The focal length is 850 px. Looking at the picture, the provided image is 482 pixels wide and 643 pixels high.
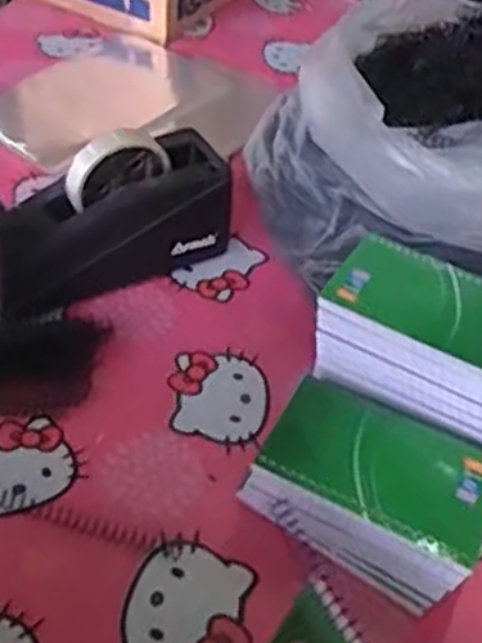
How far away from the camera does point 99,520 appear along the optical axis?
558mm

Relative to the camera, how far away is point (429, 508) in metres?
0.511

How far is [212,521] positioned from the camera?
0.561 m

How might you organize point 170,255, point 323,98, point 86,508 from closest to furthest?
point 86,508 < point 323,98 < point 170,255

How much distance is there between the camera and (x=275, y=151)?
26.96 inches

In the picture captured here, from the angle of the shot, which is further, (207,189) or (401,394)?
(207,189)

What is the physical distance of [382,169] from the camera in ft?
1.934

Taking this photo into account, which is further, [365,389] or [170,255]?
[170,255]

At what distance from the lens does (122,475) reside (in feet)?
1.908

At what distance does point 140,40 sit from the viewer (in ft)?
3.385

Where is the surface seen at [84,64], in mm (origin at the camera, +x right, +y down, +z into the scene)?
(-194, -317, 1008)

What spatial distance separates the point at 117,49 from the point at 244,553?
2.267 ft

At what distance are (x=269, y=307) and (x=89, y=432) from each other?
0.184m

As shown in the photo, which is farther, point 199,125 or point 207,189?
point 199,125

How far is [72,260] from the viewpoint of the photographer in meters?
0.661

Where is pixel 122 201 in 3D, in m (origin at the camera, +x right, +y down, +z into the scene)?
(-0.094, -0.095, 0.661)

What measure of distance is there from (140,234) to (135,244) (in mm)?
10

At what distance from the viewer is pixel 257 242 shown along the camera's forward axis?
0.758 m

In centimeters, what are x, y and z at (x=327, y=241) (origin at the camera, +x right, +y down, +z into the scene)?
(6.4, -6.1, 63.7)

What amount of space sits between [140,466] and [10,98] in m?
0.560

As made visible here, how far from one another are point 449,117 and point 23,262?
33.9 cm

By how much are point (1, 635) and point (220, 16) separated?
817 millimetres

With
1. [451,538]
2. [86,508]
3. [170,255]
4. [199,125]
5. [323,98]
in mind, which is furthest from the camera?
[199,125]
